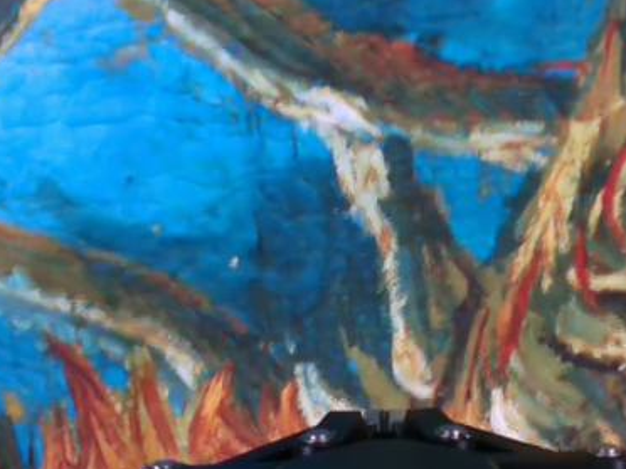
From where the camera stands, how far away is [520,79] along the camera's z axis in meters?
0.30

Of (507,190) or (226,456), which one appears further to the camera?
(226,456)

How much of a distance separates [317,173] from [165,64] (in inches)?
2.96

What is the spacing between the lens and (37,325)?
33.7 centimetres

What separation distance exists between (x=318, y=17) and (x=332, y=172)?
0.206 feet

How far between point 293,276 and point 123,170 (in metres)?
0.08

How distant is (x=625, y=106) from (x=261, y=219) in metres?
0.16

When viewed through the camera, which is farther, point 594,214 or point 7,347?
point 7,347

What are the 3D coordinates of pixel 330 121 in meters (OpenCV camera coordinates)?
(0.007, -0.047, 0.314)

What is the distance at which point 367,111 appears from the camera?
0.31 metres

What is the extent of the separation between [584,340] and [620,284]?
0.03m

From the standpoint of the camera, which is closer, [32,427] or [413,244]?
[413,244]

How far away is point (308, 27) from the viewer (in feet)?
1.01

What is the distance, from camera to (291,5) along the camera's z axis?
1.013 feet

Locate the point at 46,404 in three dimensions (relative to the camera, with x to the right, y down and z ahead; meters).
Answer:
(-0.114, 0.073, 0.342)

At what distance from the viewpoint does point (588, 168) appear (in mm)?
307

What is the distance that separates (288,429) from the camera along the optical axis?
1.097 feet

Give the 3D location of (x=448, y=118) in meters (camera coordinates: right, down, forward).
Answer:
(0.056, -0.048, 0.310)

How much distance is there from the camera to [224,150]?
0.32m

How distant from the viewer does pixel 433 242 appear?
31.8 cm

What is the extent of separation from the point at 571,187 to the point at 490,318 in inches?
2.57
